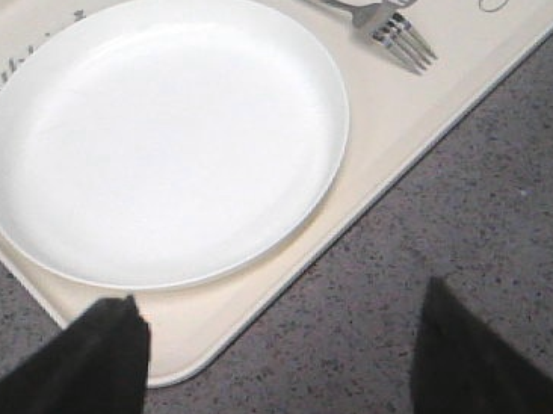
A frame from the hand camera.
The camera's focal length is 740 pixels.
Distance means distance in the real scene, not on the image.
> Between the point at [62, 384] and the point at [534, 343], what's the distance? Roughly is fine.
I get 0.26 m.
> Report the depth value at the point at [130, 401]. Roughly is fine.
The depth is 0.11 m.
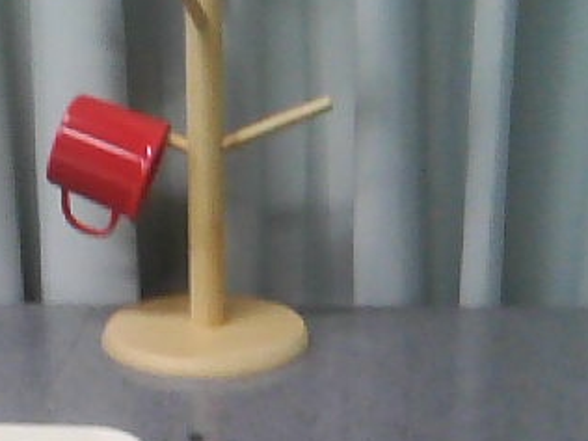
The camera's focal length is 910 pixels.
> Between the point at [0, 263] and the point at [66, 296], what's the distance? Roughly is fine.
I get 0.06 m.
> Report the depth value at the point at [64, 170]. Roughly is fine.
The depth is 0.62 m.
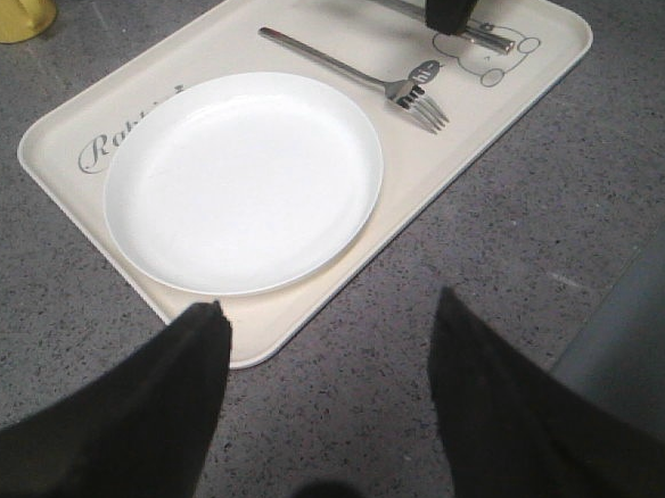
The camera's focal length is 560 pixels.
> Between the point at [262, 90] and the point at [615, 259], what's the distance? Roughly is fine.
I get 0.26 m.
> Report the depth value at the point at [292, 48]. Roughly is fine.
The depth is 0.45 m.
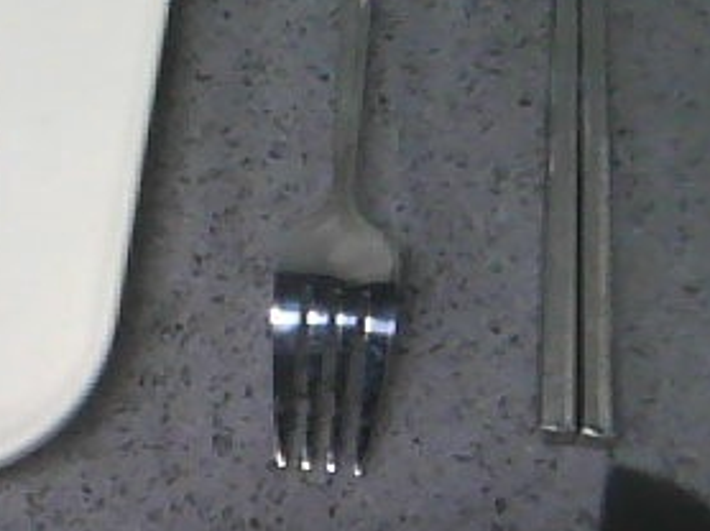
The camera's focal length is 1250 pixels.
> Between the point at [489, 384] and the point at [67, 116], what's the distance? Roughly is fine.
I get 0.11 m.
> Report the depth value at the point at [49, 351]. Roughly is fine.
The depth is 0.24 m.
